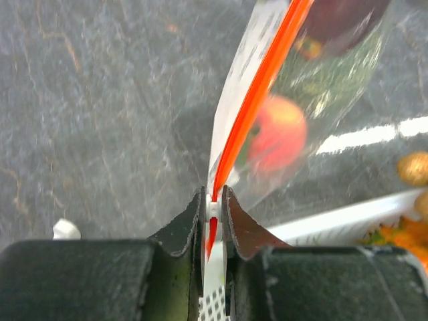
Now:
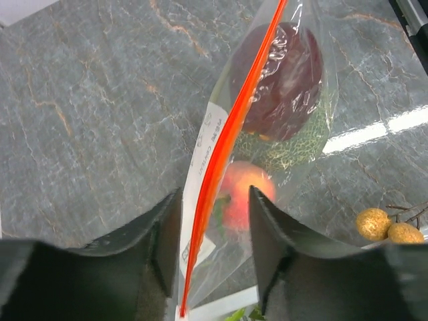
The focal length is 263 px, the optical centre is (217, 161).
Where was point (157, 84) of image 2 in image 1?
[179, 24]
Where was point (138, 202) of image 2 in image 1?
[146, 146]
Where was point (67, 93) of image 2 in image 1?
[80, 26]
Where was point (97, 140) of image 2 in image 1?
[107, 77]
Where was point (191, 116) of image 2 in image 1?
[213, 61]
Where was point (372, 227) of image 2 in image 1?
[419, 169]
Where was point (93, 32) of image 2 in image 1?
out of view
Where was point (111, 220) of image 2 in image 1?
[114, 162]
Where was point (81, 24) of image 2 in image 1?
out of view
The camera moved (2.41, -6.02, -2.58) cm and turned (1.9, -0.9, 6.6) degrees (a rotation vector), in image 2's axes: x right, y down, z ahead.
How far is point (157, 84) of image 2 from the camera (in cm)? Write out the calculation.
Match in image 1: (179, 24)
Lens distortion: small
With the camera's turn undone = (179, 24) rotated by (-1.9, 0.9, -6.6) degrees = (169, 40)
Disparity in y = 40 - 84 = -44 px
Pixels from centre = 40 - 161 = -121 px
Depth = (focal length * move down - pixels from centre * move ahead) / disparity = (263 * (-6.02) - (-121) * (-2.58)) / (-44) = (-1583.26 - 312.18) / (-44) = -1895.44 / (-44) = 43.1 cm
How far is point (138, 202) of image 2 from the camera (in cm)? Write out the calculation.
Match in image 1: (146, 146)
Lens distortion: small
With the camera's turn undone = (146, 146) rotated by (-1.9, 0.9, -6.6) degrees = (150, 163)
Disparity in y = 163 - 202 = -39 px
Pixels from centre = 163 - 161 = 2 px
Depth = (focal length * move down - pixels from centre * move ahead) / disparity = (263 * (-6.02) - 2 * (-2.58)) / (-39) = (-1583.26 - (-5.16)) / (-39) = -1578.1 / (-39) = 40.5 cm
